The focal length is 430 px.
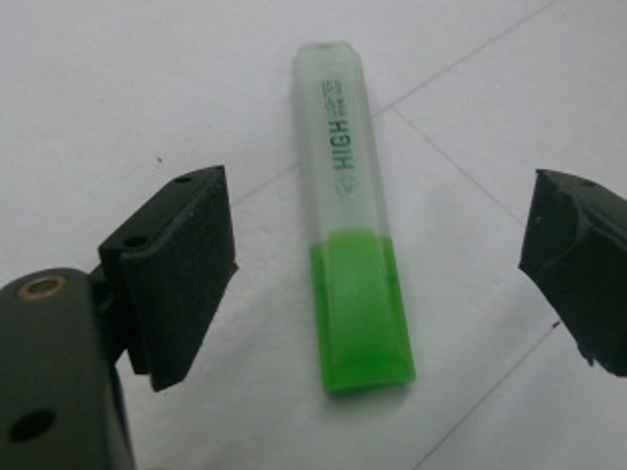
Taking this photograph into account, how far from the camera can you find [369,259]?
12.1cm

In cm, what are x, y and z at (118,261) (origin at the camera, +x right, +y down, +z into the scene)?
(-3.3, 0.5, 7.6)

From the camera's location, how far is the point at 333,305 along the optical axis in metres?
0.116

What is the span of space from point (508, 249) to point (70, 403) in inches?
4.75

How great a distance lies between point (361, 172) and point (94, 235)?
86 mm

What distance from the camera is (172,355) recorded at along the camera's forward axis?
8.0 cm

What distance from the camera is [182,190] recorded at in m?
0.094

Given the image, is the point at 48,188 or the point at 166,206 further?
the point at 48,188

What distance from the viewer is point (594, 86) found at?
0.159 meters

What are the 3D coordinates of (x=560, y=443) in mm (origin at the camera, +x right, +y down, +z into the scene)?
(65, 55, 108)

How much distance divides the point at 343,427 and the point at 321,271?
0.042 meters

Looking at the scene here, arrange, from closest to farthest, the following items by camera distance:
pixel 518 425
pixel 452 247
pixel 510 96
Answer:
1. pixel 518 425
2. pixel 452 247
3. pixel 510 96

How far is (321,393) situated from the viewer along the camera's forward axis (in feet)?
0.385

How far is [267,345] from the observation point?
4.89 inches

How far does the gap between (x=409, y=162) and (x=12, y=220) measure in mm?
131

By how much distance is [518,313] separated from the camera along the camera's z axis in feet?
0.404
